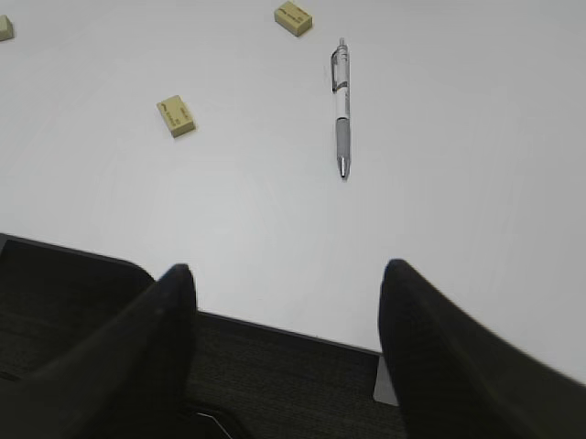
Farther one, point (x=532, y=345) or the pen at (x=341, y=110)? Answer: The pen at (x=341, y=110)
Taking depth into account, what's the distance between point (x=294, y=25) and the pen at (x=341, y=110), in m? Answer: About 0.105 m
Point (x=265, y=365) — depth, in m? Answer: About 1.002 m
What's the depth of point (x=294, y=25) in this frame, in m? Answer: About 0.429 m
